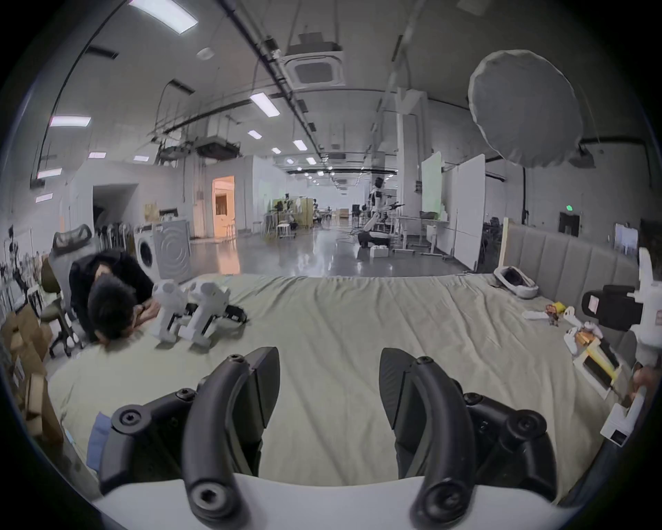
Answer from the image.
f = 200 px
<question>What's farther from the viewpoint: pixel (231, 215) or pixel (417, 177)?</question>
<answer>Pixel (231, 215) sits farther back.</answer>
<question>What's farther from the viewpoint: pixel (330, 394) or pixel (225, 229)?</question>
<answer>Pixel (225, 229), it's more distant.</answer>
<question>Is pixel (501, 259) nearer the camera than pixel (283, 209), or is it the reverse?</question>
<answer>Pixel (501, 259) is closer to the camera.</answer>
